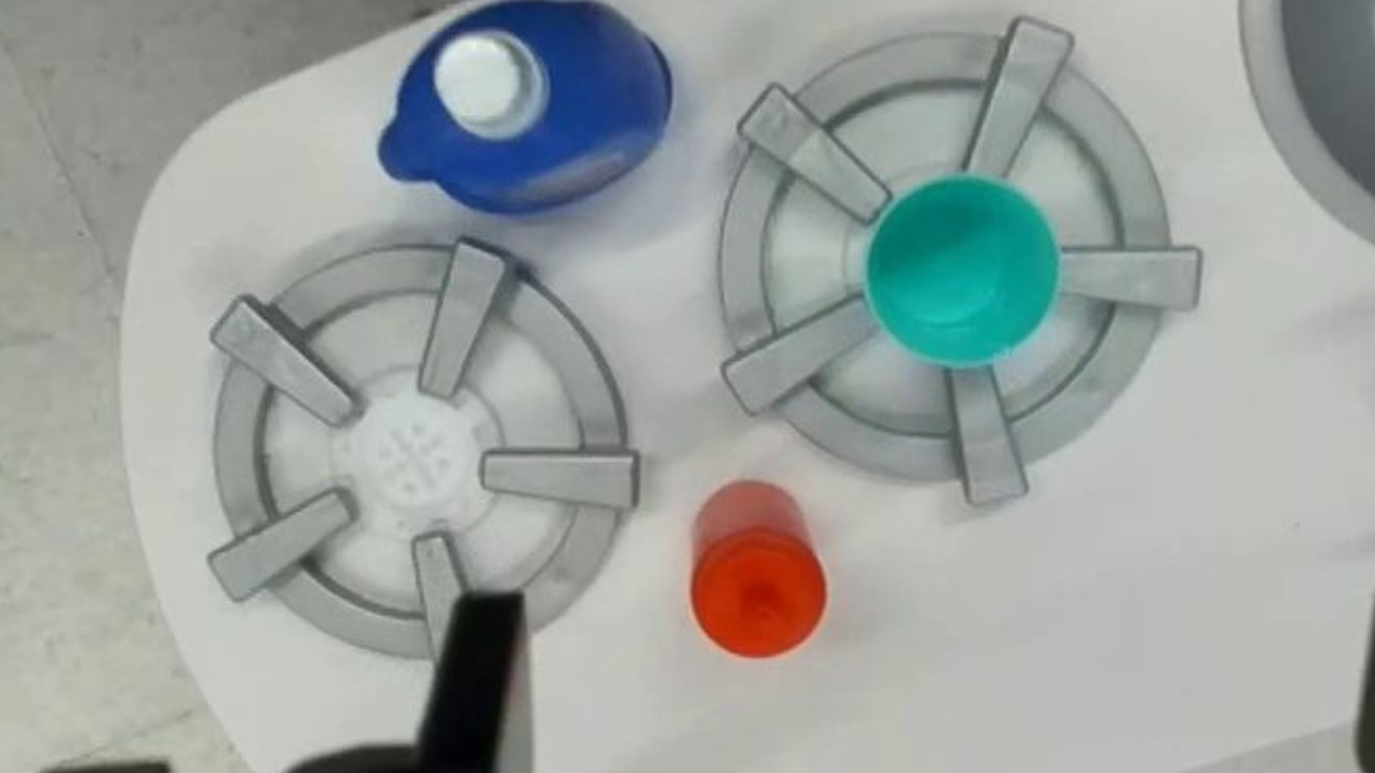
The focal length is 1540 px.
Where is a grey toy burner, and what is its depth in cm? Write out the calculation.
Pixel: (431, 471)
Endpoints: (218, 447), (631, 451)
Size in the image = √((631 − 218)² + (451 − 447)²) = 413 px
True size ≈ 13.2 cm
Distance from the camera = focal length × true size ÷ size in the image = 1540 × 13.2 ÷ 413 = 49.2 cm
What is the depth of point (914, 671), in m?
0.487
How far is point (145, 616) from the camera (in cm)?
98.1
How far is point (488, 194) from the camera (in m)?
0.400
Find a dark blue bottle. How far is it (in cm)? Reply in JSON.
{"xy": [534, 89], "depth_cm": 36.0}
